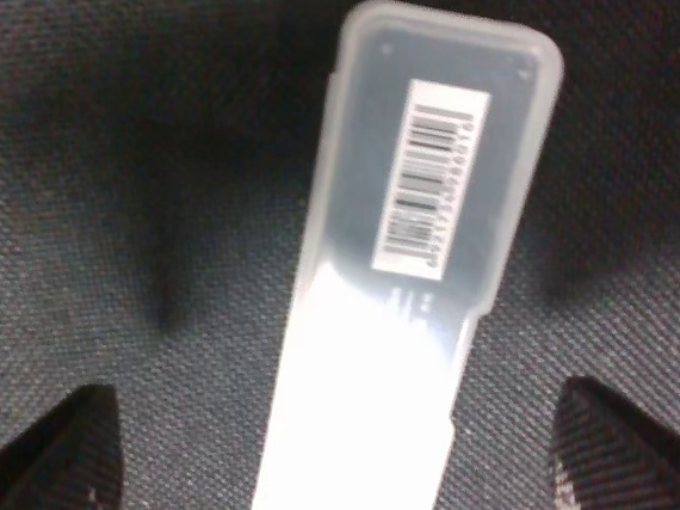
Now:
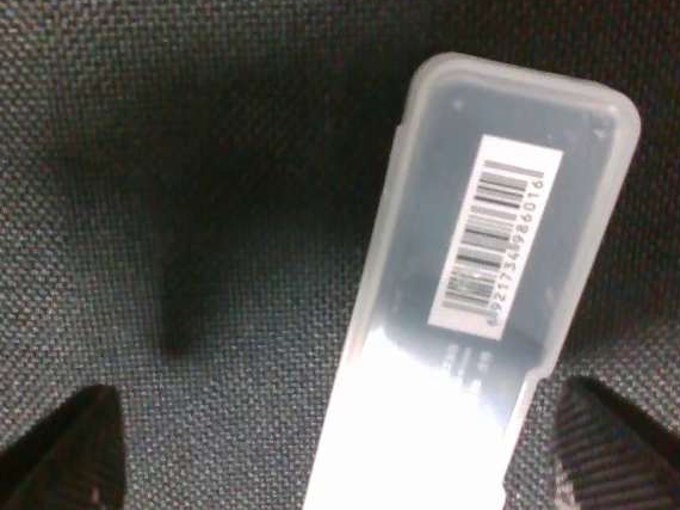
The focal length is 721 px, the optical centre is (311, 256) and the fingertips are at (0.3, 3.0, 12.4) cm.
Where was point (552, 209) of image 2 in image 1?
[483, 151]
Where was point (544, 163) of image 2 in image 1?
[473, 105]
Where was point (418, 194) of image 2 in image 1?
[353, 141]
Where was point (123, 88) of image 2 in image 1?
[53, 46]
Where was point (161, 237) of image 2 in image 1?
[104, 196]
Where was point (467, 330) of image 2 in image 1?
[408, 272]
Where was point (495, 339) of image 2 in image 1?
[436, 280]
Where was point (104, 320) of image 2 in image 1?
[53, 282]
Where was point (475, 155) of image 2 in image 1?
[406, 100]
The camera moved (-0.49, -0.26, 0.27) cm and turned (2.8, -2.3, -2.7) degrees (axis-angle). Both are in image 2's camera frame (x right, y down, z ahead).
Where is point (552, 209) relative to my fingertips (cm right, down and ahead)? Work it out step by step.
Match in image 1: (483, 151)
Lens distortion: small
Without the rotation = (483, 151) rotated by (-2.8, 2.3, 2.7) degrees = (517, 195)
Shift in x = 517 - 552 = -35 px
Pixels from centre = 517 - 311 = 206 px
Depth = (focal length * move right - pixels from centre * move ahead) / shift = (721 * (-0.49) - 206 * 0.27) / (-35) = (-353.29 - 55.62) / (-35) = -408.91 / (-35) = 11.7 cm
Right of the camera = (x - centre x) * depth / focal length = (552 - 311) * 11.7 / 721 = 3.9 cm
Down from the camera = (y - centre y) * depth / focal length = (209 - 256) * 11.7 / 721 = -0.8 cm
Offset = (right, down, depth) - fingertips = (3.9, -0.8, 11.7) - (0.3, 3.0, 12.4) = (3.6, -3.8, -0.7) cm
Between the fingers? no
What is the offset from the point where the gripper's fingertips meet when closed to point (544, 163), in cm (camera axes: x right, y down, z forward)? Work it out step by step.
Match in image 1: (473, 105)
Lens distortion: small
Without the rotation = (473, 105) rotated by (-2.8, 2.3, 2.7) degrees = (508, 149)
Shift in x = 508 - 544 = -36 px
Pixels from centre = 508 - 311 = 197 px
Depth = (focal length * move right - pixels from centre * move ahead) / shift = (721 * (-0.49) - 197 * 0.27) / (-36) = (-353.29 - 53.19) / (-36) = -406.48 / (-36) = 11.3 cm
Right of the camera = (x - centre x) * depth / focal length = (544 - 311) * 11.3 / 721 = 3.7 cm
Down from the camera = (y - centre y) * depth / focal length = (163 - 256) * 11.3 / 721 = -1.5 cm
Offset = (right, down, depth) - fingertips = (3.7, -1.5, 11.3) - (0.3, 3.0, 12.4) = (3.4, -4.5, -1.1) cm
Between the fingers? no
